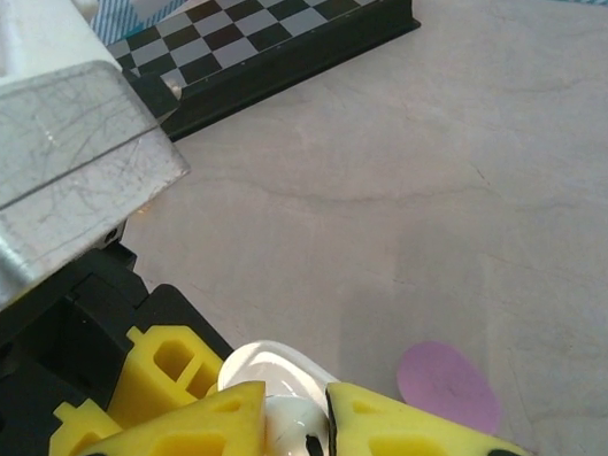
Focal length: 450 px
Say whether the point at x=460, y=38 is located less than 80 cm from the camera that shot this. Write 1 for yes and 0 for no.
1
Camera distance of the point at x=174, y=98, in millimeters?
roughly 92 mm
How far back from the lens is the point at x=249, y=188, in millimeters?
roughly 400 mm
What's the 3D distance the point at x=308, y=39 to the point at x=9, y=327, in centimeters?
roughly 43 cm
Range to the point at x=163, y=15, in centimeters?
roughly 72 cm
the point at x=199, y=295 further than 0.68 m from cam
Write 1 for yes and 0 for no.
0
